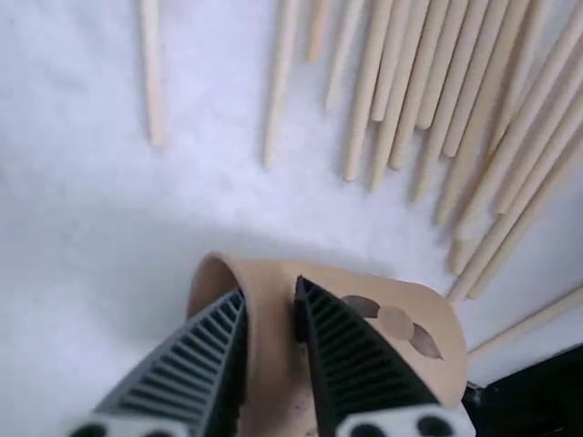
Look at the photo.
### How far back from the lens is the spot at pixel (509, 217)?
Approximately 169 mm.

### Which one is deeper in the image, the spot at pixel (132, 58) or the spot at pixel (266, 355)?
The spot at pixel (132, 58).

### How far does the camera sit from the spot at pixel (52, 188)?
Approximately 162 mm.

### Not the pixel distance, the real one: how far is the spot at pixel (292, 199) from the spot at pixel (132, 58)?
Approximately 76 mm.

### Guess how far the spot at pixel (292, 199) is from the lens.
Approximately 166 mm.

### Report the depth value at the spot at pixel (28, 186).
Approximately 162 mm.

